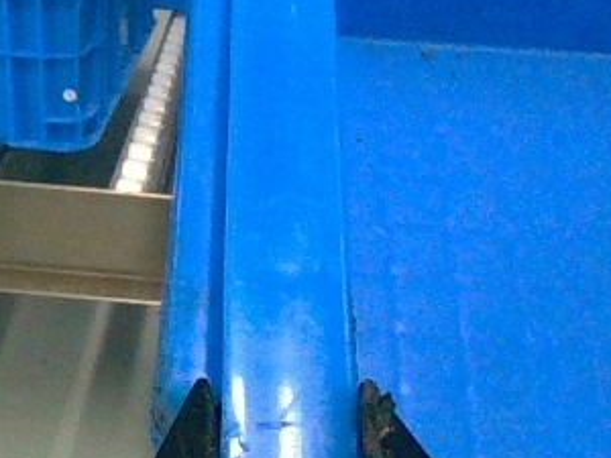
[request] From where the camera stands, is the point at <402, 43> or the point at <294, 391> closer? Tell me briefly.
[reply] The point at <294, 391>, I think.
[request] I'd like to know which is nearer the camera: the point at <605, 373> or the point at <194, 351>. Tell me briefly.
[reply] The point at <194, 351> is the nearer one.
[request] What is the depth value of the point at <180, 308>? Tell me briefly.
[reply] I'd estimate 3.9 inches.
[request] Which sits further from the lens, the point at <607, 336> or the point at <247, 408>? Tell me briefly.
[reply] the point at <607, 336>
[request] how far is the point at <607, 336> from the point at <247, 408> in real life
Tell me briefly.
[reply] approx 8.6 inches
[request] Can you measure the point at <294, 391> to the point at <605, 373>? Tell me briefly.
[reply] Approximately 8.2 inches.
